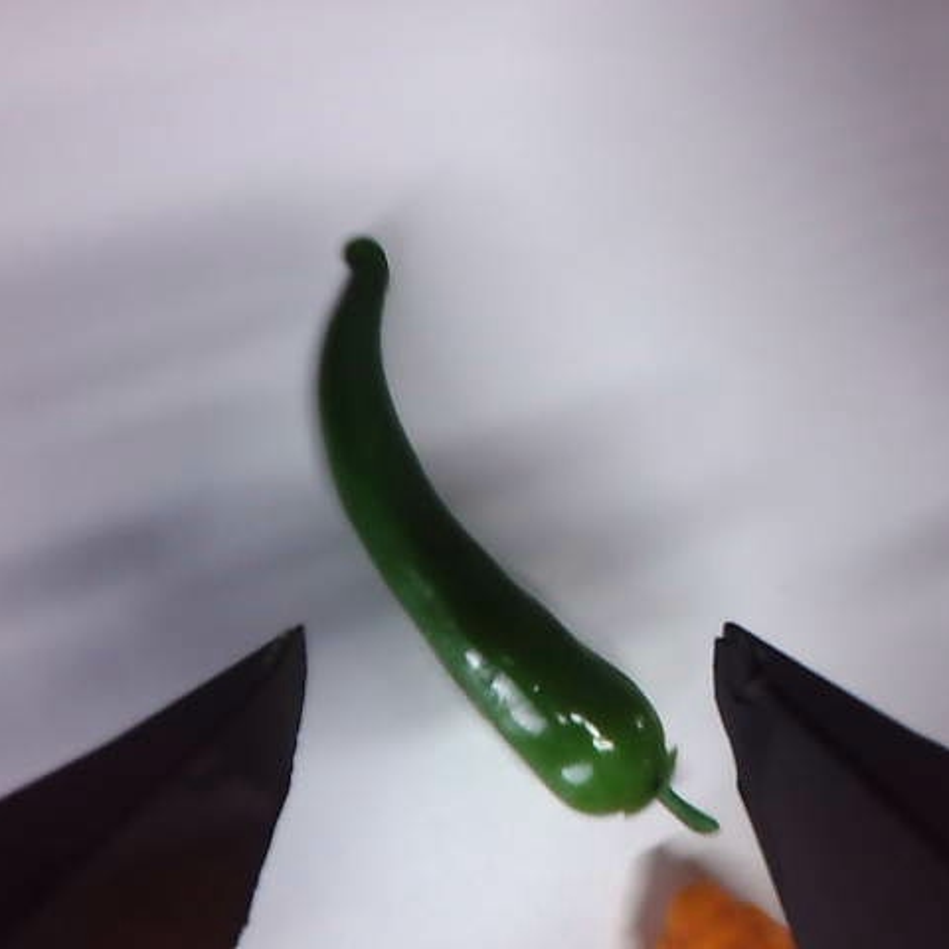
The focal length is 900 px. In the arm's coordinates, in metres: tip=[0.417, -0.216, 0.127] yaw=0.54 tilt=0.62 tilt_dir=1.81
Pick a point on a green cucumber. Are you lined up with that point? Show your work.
Green cucumber: at (461, 564)
Where the gripper would land, going straight down: (438, 671)
Gap right in the image ≈ 0.005 m
Gap up in the image ≈ 0.025 m
Image right, in the arm's axes = (cos(yaw), sin(yaw)) = (cos(0.54), sin(0.54)) = (0.858, 0.514)
Image up, in the arm's axes = (-sin(yaw), cos(yaw)) = (-0.514, 0.858)
Move = gap right × image right + gap up × image up = 0.005 × (0.858, 0.514) + 0.025 × (-0.514, 0.858) = (-0.009, 0.024) m
Target = tip + move = (0.417, -0.216) + (-0.009, 0.024) = (0.408, -0.192) m
Length of the move = √((-0.009)² + 0.024²) = 0.026 m
Lined up (within 0.02 m)? 0.026 ≥ 0.02, so no
